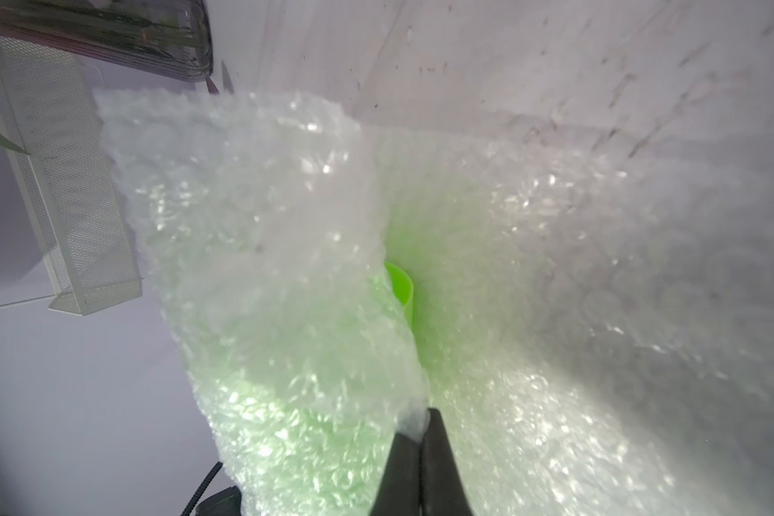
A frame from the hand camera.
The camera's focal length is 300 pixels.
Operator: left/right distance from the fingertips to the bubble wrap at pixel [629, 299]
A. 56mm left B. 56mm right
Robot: B.
